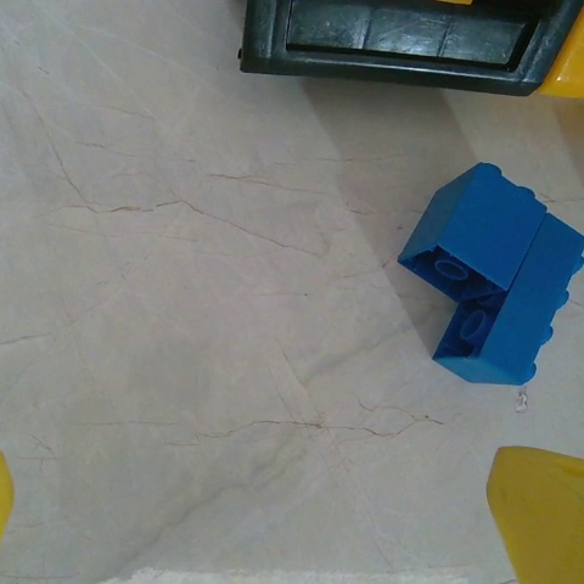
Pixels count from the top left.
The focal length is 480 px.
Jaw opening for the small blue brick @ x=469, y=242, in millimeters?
41 millimeters
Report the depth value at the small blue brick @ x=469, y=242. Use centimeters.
17.1 centimeters
